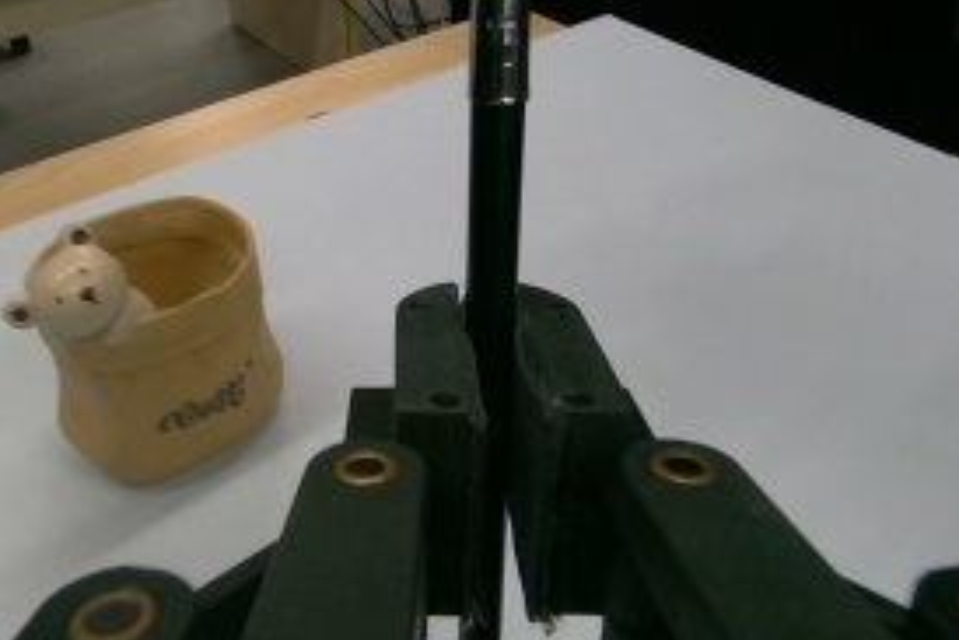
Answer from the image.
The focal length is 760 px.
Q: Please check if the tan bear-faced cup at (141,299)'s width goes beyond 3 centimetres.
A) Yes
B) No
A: A
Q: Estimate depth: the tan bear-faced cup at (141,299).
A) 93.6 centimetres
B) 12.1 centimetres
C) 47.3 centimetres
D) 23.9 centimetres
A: D
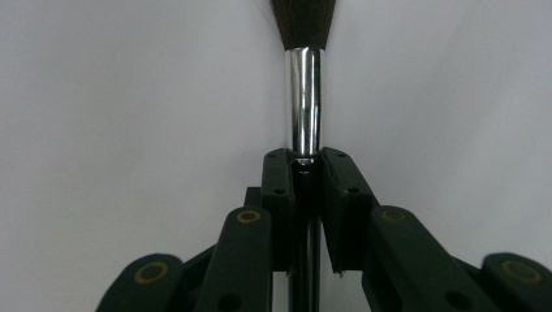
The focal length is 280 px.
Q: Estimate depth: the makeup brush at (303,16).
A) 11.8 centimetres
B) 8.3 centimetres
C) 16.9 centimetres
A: B
